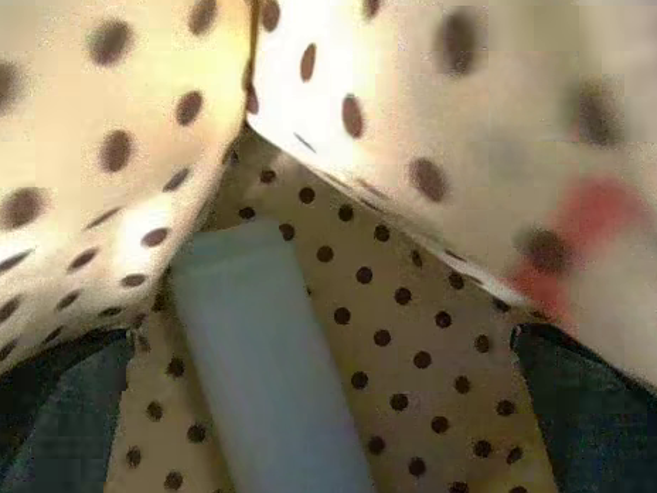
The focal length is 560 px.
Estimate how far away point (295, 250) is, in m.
0.118
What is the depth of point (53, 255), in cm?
7.3
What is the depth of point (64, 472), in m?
0.072
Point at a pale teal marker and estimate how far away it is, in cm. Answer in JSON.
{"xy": [279, 455], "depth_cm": 10.2}
